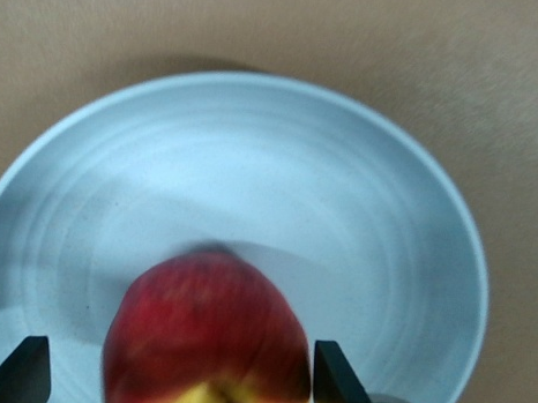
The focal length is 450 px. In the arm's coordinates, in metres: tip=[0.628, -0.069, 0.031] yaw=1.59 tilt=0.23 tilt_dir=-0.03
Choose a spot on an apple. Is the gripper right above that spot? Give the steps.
Apple: pixel (204, 364)
Going straight down, the gripper lands at: (182, 365)
Gap right in the picture ≈ 0.009 m
Gap up in the picture ≈ 0.023 m
Picture right, in the arm's axes = (cos(yaw), sin(yaw)) = (cos(1.59), sin(1.59)) = (-0.019, 1.000)
Picture up, in the arm's axes = (-sin(yaw), cos(yaw)) = (-1.000, -0.019)
Move = gap right · picture right + gap up · picture up = 0.009 · (-0.019, 1.000) + 0.023 · (-1.000, -0.019) = (-0.023, 0.009) m
New position = tip + move = (0.628, -0.069) + (-0.023, 0.009) = (0.605, -0.060) m
Distance to move = √((-0.023)² + 0.009²) = 0.025 m
Lined up (within 0.02 m)? 0.025 ≥ 0.02, so no
